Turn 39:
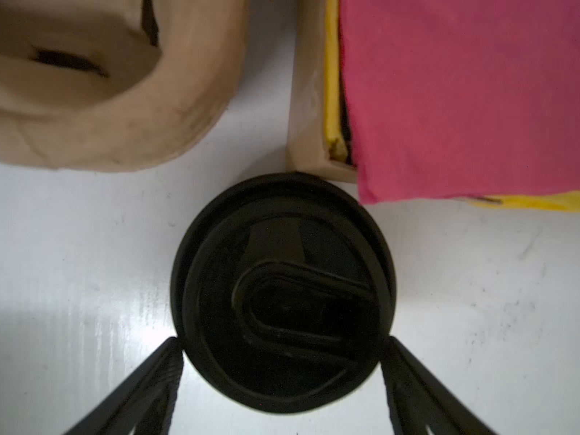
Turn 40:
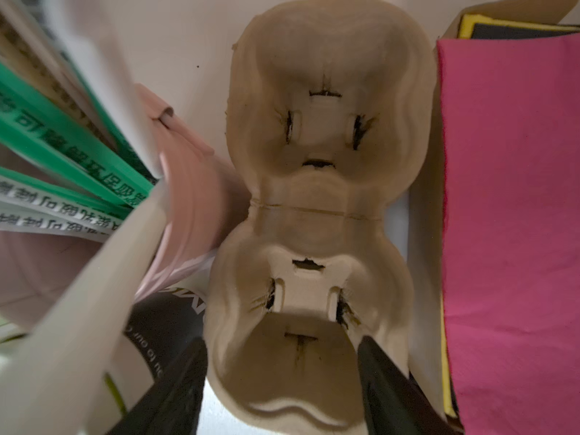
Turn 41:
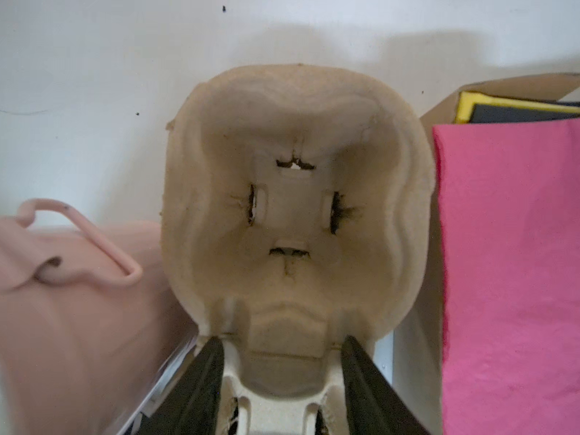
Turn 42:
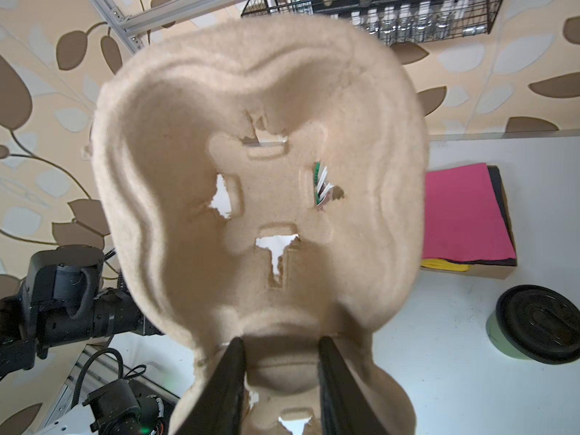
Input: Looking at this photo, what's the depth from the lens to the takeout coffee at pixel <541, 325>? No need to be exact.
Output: About 32 cm from the camera.
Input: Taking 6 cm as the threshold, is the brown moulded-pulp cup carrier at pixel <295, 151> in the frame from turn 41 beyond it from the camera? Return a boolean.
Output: true
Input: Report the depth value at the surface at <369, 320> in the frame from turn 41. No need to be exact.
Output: About 10 cm.
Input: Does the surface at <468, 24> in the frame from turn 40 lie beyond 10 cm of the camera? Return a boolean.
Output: true
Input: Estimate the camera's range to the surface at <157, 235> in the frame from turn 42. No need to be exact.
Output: Depth: 8 cm.
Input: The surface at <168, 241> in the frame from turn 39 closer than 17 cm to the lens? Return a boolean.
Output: true
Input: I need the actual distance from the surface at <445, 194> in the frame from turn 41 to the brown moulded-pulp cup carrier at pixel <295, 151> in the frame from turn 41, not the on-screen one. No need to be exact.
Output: 7 cm or so.
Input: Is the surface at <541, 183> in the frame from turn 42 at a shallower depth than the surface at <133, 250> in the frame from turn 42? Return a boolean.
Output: false
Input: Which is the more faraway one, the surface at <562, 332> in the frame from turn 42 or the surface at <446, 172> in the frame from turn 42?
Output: Probably the surface at <446, 172> in the frame from turn 42.
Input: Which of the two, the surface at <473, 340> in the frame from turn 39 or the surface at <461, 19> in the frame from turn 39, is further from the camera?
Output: Probably the surface at <473, 340> in the frame from turn 39.
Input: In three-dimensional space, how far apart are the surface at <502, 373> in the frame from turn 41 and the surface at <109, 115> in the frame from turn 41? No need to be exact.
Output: I get 25 cm.
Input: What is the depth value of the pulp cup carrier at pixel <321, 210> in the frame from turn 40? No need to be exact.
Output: It's about 13 cm away.
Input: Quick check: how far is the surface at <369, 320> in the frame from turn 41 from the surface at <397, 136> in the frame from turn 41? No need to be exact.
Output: Best guess: 7 cm.
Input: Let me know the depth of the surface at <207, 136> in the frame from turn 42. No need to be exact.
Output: The depth is 9 cm.
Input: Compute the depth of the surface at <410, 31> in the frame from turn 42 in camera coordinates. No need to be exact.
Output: Around 36 cm.
